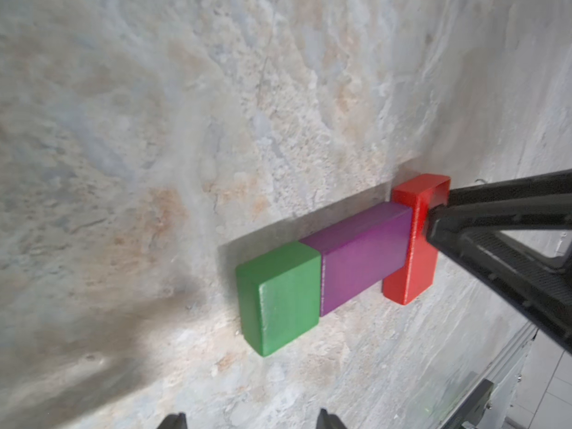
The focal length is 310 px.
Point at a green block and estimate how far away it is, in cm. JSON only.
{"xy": [279, 279], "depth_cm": 10.3}
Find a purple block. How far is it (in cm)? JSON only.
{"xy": [362, 246], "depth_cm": 12.4}
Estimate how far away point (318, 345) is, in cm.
15.4
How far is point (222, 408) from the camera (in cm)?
12.7
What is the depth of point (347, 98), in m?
0.113
